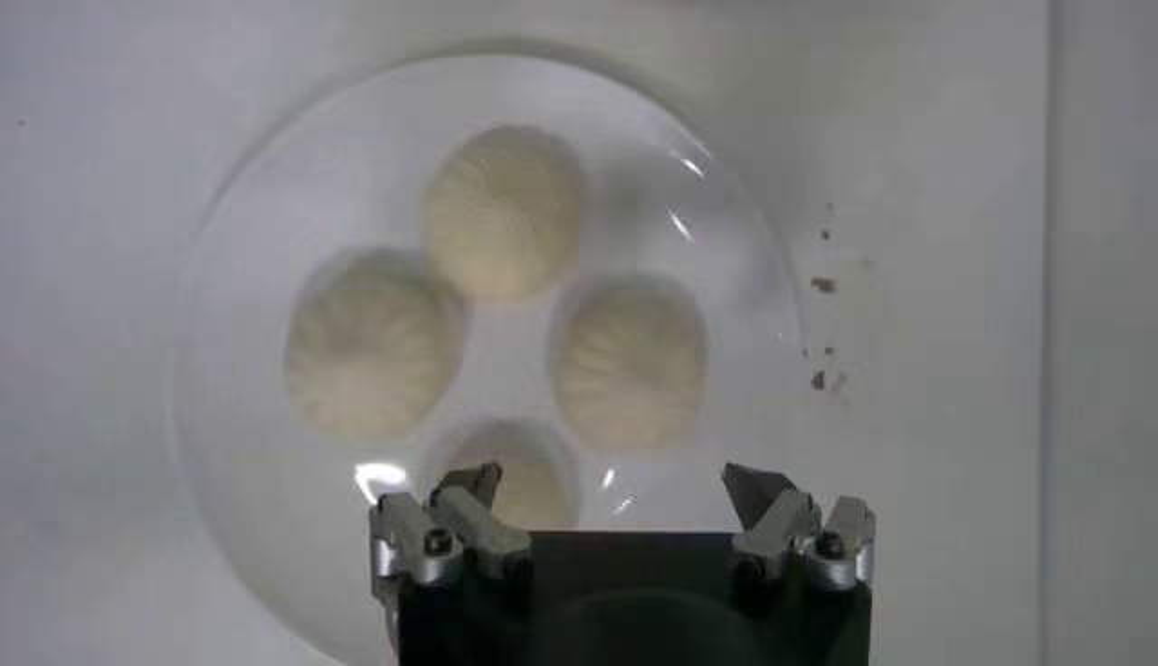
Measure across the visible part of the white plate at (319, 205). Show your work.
Physical size: about 31.4 cm
Edge pixels: (178, 443), (766, 223)
Size in the image = sqrt((766 - 178)^2 + (443 - 223)^2) = 628 px
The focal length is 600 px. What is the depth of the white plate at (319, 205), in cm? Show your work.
Distance = focal length * physical size / size in the image = 600 * 31.4 / 628 = 30.0 cm
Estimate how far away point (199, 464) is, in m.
0.284
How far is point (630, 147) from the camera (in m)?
0.318
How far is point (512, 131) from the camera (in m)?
0.312
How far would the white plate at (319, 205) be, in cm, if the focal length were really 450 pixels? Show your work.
Distance = focal length * physical size / size in the image = 450 * 31.4 / 628 = 22.5 cm
